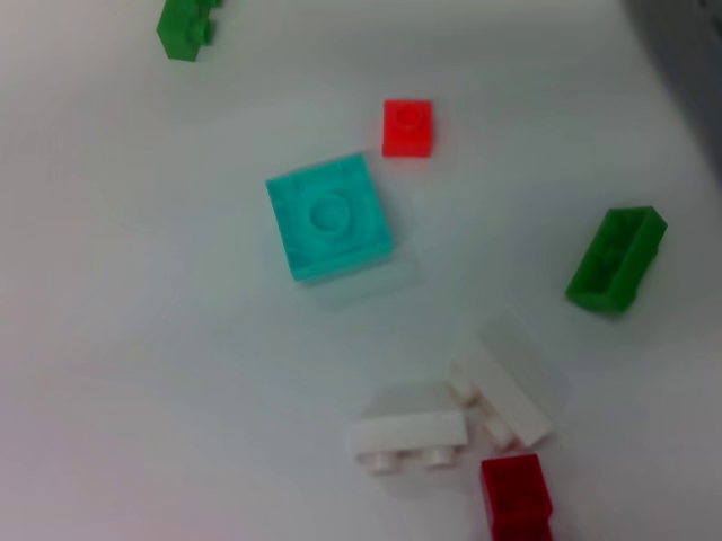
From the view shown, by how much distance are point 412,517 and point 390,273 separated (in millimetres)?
72

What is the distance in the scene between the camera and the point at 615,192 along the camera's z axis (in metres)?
0.222

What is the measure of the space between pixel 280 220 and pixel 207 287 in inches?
1.25

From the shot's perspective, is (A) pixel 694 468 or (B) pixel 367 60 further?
(B) pixel 367 60

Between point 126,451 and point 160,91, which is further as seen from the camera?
point 160,91

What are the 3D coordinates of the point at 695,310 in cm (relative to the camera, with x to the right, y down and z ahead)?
(9.9, 1.1, 20.9)

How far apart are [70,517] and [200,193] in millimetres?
104

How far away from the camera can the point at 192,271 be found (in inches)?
8.53

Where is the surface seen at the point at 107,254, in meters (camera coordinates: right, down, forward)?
(-0.083, -0.006, 0.219)

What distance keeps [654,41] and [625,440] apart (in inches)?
5.16

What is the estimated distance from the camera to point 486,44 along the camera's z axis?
0.790 ft

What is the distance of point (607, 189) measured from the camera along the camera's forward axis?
0.730ft

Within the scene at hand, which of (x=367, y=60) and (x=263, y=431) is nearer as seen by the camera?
(x=263, y=431)

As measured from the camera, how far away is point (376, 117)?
0.233 m

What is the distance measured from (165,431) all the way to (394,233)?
0.300 ft

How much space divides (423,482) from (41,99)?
181 millimetres

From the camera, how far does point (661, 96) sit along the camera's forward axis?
23.2cm

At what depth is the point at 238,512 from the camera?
193 mm

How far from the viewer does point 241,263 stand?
217 mm

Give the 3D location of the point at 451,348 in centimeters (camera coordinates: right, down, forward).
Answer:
(2.5, 2.3, 20.7)

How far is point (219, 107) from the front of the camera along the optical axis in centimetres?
23.6
